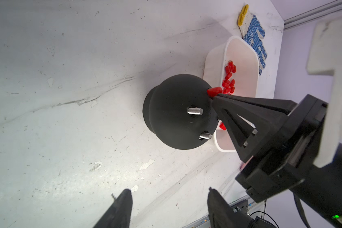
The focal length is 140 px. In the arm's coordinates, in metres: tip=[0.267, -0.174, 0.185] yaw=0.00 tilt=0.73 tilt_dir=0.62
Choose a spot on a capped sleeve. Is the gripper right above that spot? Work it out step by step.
Capped sleeve: at (214, 91)
Spot straight below the gripper: (113, 145)
Gap right in the image ≈ 0.102 m
Gap up in the image ≈ 0.080 m
Image right, in the arm's axes = (cos(yaw), sin(yaw)) = (cos(0.00), sin(0.00)) = (1.000, 0.000)
Image up, in the arm's axes = (-sin(yaw), cos(yaw)) = (0.000, 1.000)
Move = gap right × image right + gap up × image up = 0.102 × (1.000, 0.000) + 0.080 × (0.000, 1.000) = (0.102, 0.080) m
New position = tip + move = (0.267, -0.174) + (0.102, 0.080) = (0.369, -0.094) m
Length of the move = √(0.102² + 0.080²) = 0.130 m
Lined up (within 0.02 m)? 0.130 ≥ 0.02, so no
